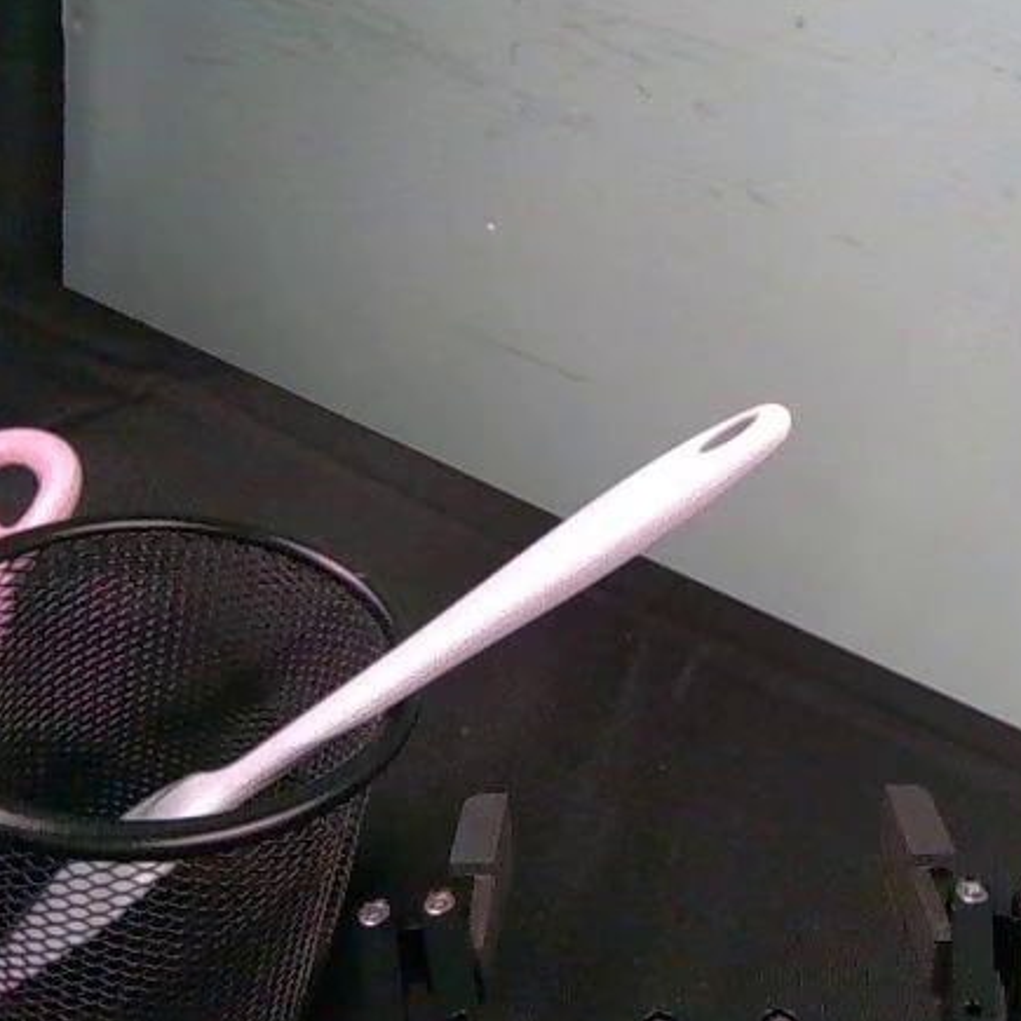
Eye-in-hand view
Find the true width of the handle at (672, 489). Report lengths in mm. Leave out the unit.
10

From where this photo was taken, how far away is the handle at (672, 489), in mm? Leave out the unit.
156

